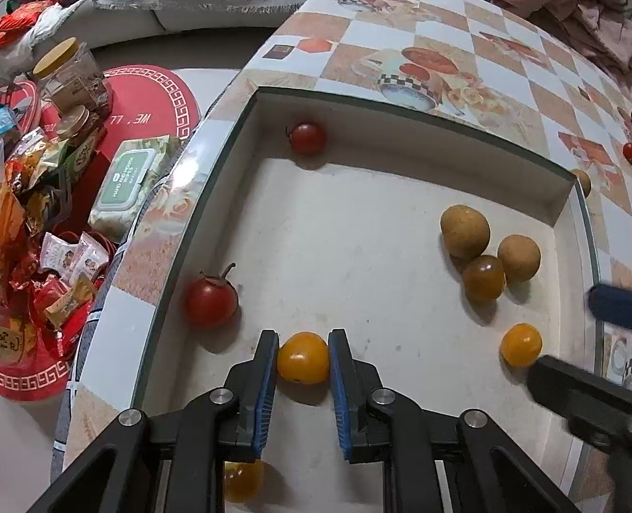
Which object has the greater depth, the white tray @ 350,231 or pixel 63,327? Tell me briefly.
Answer:
That would be pixel 63,327.
Pixel 270,277 further away than the orange tomato @ 302,358? Reply YES or NO.
Answer:
YES.
What depth does the camera see pixel 431,103 at? Report lengths in cm. Tell me briefly.
Answer:
19.6 cm or so.
